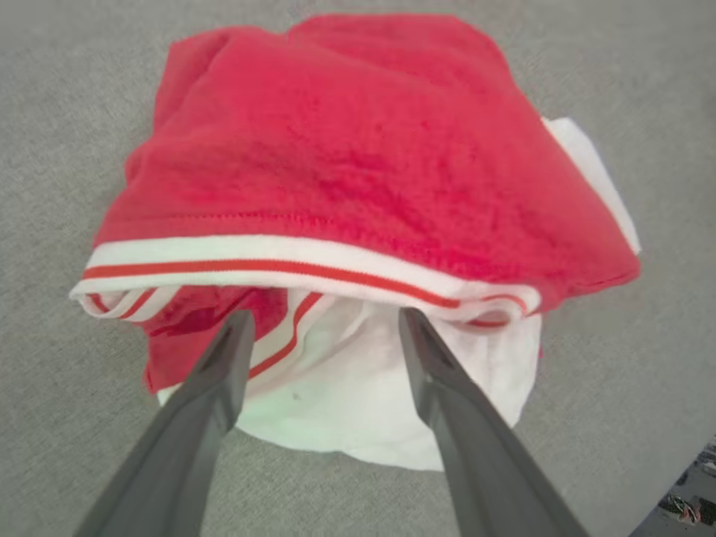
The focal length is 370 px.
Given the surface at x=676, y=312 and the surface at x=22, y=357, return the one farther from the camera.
surface at x=676, y=312
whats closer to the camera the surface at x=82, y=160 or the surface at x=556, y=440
surface at x=82, y=160
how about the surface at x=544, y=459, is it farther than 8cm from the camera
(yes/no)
Yes
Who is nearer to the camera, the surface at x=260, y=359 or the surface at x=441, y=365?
surface at x=441, y=365
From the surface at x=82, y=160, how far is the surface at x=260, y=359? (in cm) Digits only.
13.6
